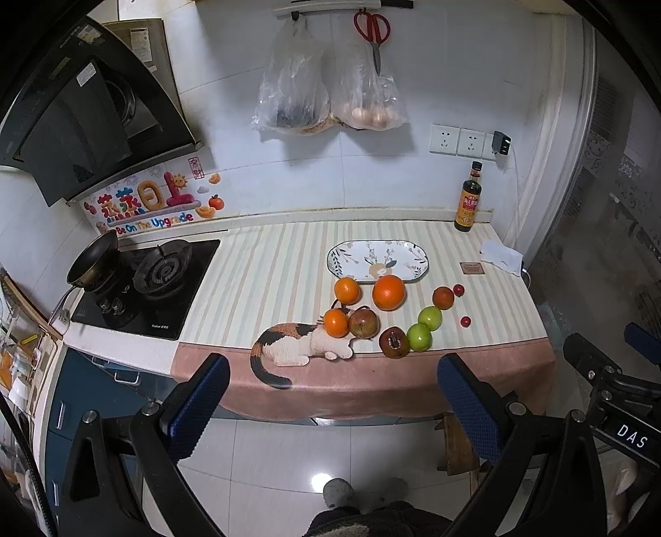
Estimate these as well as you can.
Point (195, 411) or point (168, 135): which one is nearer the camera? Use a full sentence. Looking at point (195, 411) and point (168, 135), the camera sits closer to point (195, 411).
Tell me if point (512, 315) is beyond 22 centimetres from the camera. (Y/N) Y
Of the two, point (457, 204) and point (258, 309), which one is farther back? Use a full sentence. Between point (457, 204) and point (258, 309), the one lying at greater depth is point (457, 204).
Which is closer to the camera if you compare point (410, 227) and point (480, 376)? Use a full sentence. Between point (410, 227) and point (480, 376), the one more in the foreground is point (480, 376).
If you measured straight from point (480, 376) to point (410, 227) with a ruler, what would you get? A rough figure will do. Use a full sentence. The actual distance between point (480, 376) and point (410, 227) is close to 52 centimetres.
